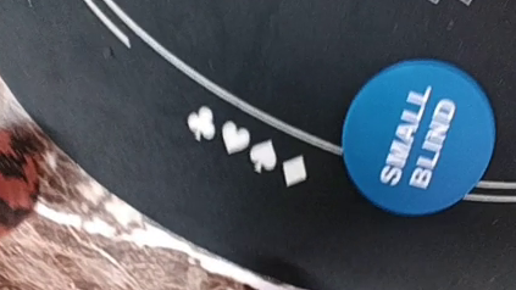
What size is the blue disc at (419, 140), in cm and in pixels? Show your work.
Actual size ≈ 4.9 cm
Endpoints: (419, 60), (419, 215)
Size in pixels = 215 - 60 = 155 px
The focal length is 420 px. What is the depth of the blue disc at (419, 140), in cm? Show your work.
Depth = focal length * actual size / size in pixels = 420 * 4.9 / 155 = 13.3 cm
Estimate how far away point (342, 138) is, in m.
0.126
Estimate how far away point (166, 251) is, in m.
0.141
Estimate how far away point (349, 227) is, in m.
0.136
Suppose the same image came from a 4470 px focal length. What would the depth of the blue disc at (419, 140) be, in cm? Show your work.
Depth = focal length * actual size / size in pixels = 4470 * 4.9 / 155 = 141.3 cm
